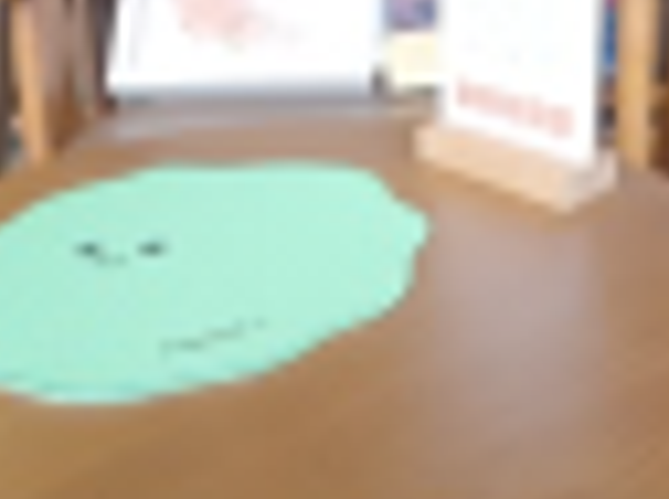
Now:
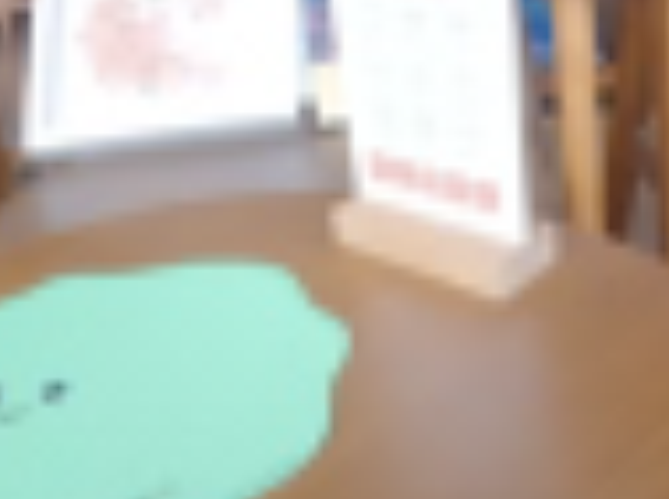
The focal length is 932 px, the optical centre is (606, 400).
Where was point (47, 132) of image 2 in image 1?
[131, 71]
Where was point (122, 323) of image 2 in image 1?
[217, 204]
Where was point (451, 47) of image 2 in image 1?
out of view
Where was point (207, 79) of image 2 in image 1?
[286, 39]
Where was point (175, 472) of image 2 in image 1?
[265, 312]
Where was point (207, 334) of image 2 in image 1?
[297, 216]
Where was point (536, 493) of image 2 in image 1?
[587, 348]
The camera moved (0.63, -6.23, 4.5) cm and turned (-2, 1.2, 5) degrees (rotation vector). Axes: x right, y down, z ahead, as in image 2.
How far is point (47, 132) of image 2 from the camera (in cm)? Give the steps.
In image 1: (131, 71)
Lens distortion: too large to triangulate
Estimated depth ≈ 79.3 cm
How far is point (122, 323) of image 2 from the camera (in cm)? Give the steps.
In image 1: (217, 204)
Lens distortion: too large to triangulate
Estimated depth ≈ 38.8 cm
